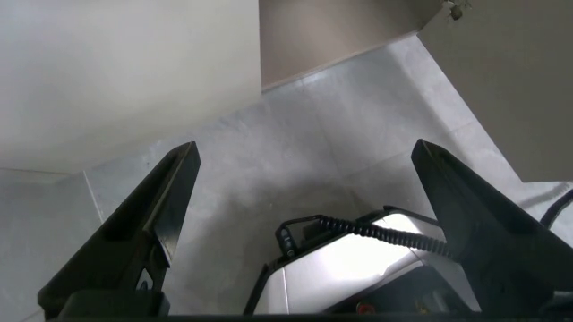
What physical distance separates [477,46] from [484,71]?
4.9 centimetres

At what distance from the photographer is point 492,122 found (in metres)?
0.598

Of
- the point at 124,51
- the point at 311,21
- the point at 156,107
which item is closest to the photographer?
the point at 124,51

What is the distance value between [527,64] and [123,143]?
0.729 metres

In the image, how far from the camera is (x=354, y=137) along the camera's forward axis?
72.0cm

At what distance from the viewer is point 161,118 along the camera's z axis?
19.82 inches

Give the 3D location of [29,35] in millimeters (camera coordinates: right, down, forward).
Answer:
(-192, -99, 217)

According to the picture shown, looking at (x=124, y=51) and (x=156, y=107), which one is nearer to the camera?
(x=124, y=51)

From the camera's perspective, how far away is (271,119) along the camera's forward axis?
2.311 ft

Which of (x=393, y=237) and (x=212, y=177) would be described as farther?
(x=212, y=177)

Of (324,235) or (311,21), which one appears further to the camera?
(311,21)

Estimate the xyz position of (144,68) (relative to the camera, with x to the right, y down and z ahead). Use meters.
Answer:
(-0.156, -0.109, 0.322)

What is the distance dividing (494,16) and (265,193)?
55.1 centimetres

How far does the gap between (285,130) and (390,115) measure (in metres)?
0.270

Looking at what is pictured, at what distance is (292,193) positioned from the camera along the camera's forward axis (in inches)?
27.47

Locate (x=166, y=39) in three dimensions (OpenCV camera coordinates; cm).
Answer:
(-11.7, -12.6, 28.7)

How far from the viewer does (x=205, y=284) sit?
671mm

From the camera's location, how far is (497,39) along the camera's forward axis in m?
0.500

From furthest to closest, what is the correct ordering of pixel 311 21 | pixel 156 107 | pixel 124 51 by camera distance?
pixel 311 21 > pixel 156 107 > pixel 124 51

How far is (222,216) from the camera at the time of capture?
67.8 cm

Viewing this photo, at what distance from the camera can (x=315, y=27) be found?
66.4 cm

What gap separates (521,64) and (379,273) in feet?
1.400

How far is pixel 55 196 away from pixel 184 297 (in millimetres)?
340
